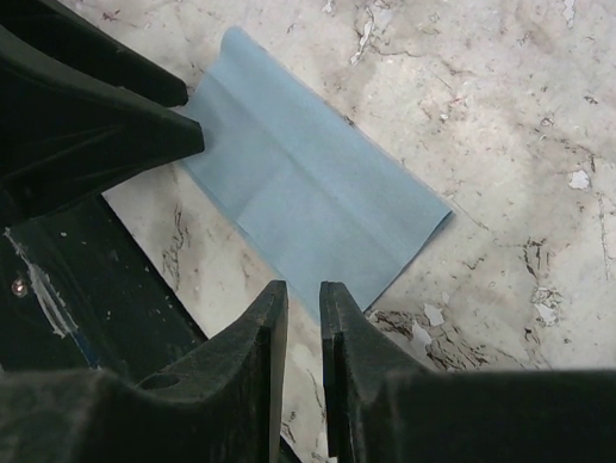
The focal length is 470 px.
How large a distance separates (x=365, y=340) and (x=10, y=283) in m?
0.28

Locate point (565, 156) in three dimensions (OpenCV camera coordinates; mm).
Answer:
(87, -25, 154)

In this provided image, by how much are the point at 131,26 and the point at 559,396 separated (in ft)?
0.94

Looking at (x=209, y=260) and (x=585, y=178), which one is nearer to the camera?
(x=585, y=178)

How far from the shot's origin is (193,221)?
23.0 centimetres

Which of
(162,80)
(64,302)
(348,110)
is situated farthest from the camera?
(64,302)

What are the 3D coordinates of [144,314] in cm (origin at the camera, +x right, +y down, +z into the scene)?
(-8.3, 4.2, 24.1)

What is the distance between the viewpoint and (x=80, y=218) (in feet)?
0.89

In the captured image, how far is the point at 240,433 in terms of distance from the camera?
0.216ft

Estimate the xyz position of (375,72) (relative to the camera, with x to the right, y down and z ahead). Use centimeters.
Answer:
(2.8, -6.5, 19.0)

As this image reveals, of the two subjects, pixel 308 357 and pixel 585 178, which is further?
pixel 308 357

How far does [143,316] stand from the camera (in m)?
0.24

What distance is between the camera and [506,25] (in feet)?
0.55

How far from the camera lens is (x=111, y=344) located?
250 mm

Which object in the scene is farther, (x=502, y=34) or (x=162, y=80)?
(x=162, y=80)

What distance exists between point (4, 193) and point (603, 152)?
210mm

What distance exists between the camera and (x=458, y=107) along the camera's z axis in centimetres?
17.3

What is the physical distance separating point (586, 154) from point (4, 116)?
202 millimetres

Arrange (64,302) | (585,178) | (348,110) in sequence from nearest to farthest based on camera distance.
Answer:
(585,178) → (348,110) → (64,302)

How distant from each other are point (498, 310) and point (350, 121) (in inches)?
3.70

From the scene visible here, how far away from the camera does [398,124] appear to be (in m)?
0.18

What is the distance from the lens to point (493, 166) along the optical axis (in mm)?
165

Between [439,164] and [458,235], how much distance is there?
0.092 ft
